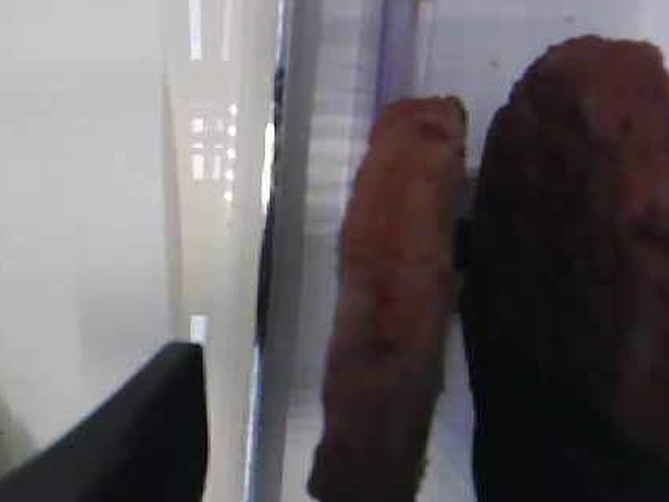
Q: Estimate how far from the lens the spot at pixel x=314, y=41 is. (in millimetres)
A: 174 millimetres
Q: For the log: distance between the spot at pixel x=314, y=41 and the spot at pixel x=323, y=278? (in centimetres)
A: 5.6 centimetres
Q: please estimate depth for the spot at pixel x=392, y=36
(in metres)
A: 0.175 metres
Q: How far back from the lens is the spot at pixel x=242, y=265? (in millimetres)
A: 182 millimetres
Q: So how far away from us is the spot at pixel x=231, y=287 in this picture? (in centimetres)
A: 18.2 centimetres
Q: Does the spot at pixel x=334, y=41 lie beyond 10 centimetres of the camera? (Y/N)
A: Y
